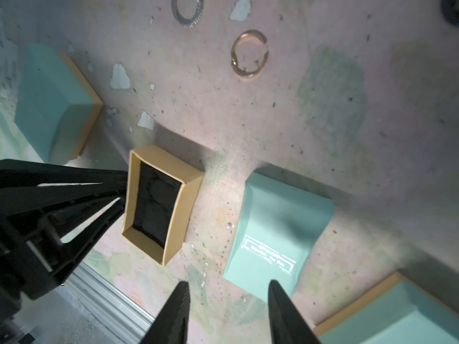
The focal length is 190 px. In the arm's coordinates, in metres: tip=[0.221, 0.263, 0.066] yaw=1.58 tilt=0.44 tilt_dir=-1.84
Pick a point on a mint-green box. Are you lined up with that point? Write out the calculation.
Mint-green box: pixel (278, 232)
Spot straight below the gripper: (248, 240)
Error right in the picture ≈ 0.019 m
Error up in the picture ≈ 0.012 m
Picture right, in the arm's axes = (cos(yaw), sin(yaw)) = (cos(1.58), sin(1.58)) = (-0.009, 1.000)
Picture up, in the arm's axes = (-sin(yaw), cos(yaw)) = (-1.000, -0.009)
Move = error right × picture right + error up × picture up = 0.019 × (-0.009, 1.000) + 0.012 × (-1.000, -0.009) = (-0.012, 0.019) m
New position = tip + move = (0.221, 0.263) + (-0.012, 0.019) = (0.209, 0.282) m
Distance to move = √((-0.012)² + 0.019²) = 0.022 m
Lined up (within 0.02 m)? 0.022 ≥ 0.02, so no
